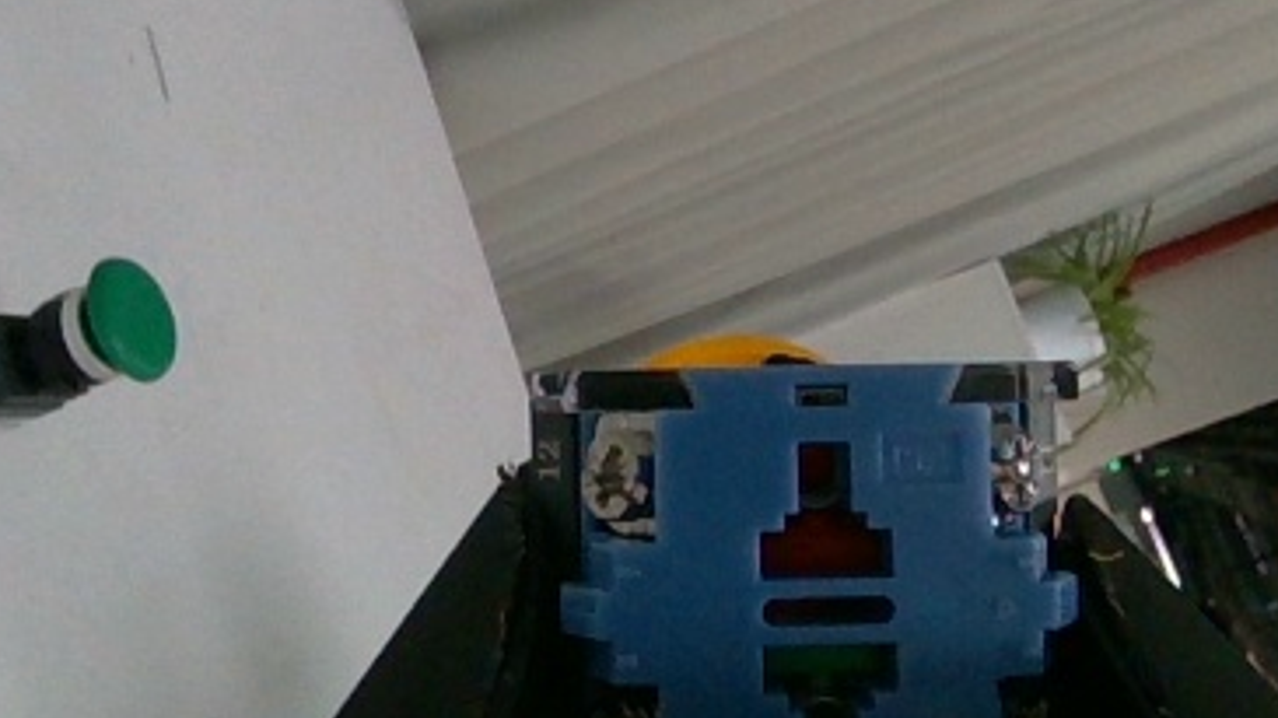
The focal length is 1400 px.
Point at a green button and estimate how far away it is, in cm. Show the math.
Pixel: (127, 306)
Edges: (99, 262), (156, 375)
Apparent size = sqrt((156 - 99)**2 + (375 - 262)**2) = 127 px
Actual size ~ 3.6 cm
Depth = focal length * actual size / apparent size = 1400 * 3.6 / 127 = 39.7 cm
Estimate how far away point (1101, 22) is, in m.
1.256
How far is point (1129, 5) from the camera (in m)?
1.244
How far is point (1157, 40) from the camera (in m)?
1.361
